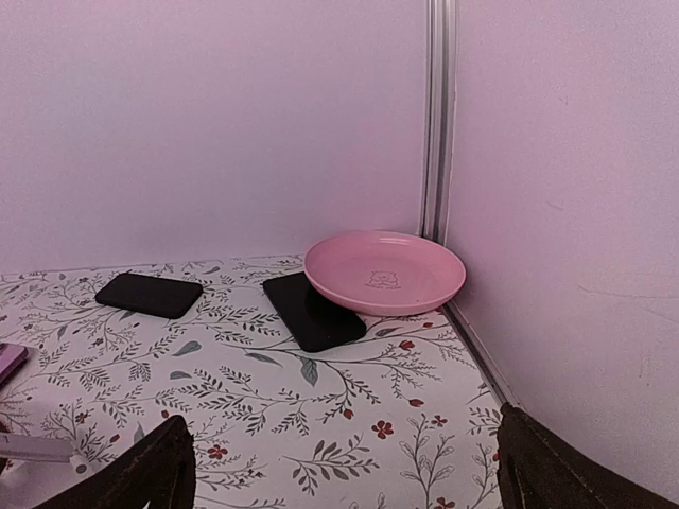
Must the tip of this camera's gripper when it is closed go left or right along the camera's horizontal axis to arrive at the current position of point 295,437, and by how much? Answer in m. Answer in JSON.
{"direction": "left", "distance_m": 0.036}

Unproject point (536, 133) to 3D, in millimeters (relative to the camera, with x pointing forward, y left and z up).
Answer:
(277, -173, 106)

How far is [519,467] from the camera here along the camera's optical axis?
0.078 meters

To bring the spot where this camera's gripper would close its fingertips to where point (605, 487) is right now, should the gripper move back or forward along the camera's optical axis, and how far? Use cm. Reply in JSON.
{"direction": "back", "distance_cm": 4.5}

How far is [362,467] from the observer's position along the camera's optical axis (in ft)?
0.736

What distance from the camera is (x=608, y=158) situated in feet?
0.643

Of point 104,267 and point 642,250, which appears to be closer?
point 642,250

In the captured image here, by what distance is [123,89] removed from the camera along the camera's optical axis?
39.5 centimetres

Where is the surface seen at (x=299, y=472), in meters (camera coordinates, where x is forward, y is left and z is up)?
(0.220, 0.029, -0.154)

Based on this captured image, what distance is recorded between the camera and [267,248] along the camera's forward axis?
52.2 centimetres

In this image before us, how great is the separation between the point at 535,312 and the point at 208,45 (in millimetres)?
485

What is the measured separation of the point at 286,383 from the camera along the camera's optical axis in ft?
0.987

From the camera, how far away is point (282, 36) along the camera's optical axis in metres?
0.401

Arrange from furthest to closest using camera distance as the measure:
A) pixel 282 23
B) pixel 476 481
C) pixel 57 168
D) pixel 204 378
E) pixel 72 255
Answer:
pixel 72 255
pixel 57 168
pixel 282 23
pixel 204 378
pixel 476 481

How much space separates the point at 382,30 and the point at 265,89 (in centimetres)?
17.2

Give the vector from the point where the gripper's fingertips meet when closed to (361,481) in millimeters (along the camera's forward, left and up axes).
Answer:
(119, -12, -104)

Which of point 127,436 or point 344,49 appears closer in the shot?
point 127,436

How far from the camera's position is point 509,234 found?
0.340 m

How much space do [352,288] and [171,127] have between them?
320 mm

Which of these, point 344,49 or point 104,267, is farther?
point 104,267

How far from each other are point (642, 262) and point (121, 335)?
1.573ft

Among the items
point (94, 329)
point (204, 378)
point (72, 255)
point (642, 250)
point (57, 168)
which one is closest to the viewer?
point (642, 250)

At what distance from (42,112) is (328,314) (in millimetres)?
507

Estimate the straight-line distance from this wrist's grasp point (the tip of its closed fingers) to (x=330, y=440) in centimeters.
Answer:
17.7

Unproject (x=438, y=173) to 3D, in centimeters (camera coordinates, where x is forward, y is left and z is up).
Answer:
(48.0, -13.5, 10.9)

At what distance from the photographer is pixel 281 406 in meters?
0.277

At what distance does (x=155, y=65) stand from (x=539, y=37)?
44.6 centimetres
